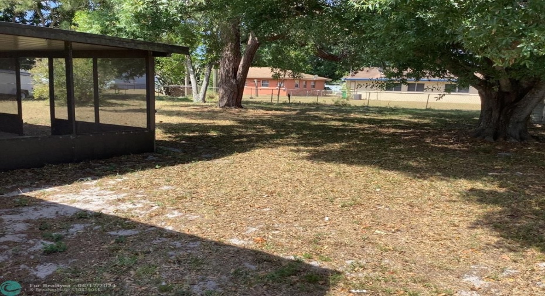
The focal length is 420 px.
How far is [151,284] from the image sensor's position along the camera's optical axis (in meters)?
3.37

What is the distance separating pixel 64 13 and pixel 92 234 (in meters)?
24.9

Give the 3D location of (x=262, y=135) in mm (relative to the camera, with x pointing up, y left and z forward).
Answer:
(387, 308, 12727)

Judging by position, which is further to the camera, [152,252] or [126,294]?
[152,252]

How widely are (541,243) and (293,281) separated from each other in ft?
9.20

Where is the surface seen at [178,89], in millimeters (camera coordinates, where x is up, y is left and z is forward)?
(5773, 9266, 41812)

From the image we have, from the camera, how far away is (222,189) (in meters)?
6.28

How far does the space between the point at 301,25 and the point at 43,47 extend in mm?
5827

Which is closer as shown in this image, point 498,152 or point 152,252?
point 152,252

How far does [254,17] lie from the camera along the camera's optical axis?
34.7 ft

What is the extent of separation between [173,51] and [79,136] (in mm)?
2369

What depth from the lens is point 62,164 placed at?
7332 millimetres

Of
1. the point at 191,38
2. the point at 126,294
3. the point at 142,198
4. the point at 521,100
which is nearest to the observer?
the point at 126,294

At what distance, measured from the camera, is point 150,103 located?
340 inches

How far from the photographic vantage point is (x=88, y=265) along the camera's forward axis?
12.0ft

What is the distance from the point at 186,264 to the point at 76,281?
34.9 inches

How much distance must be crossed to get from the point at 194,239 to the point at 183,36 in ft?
36.5

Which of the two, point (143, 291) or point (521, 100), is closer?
point (143, 291)

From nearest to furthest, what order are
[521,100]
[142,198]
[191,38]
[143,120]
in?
[142,198] < [143,120] < [521,100] < [191,38]

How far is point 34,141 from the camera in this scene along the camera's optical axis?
703cm

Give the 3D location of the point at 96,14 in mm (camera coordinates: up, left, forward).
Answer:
(3342, 4405, 10617)

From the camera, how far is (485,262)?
395 centimetres

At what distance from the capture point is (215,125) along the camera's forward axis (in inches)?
590
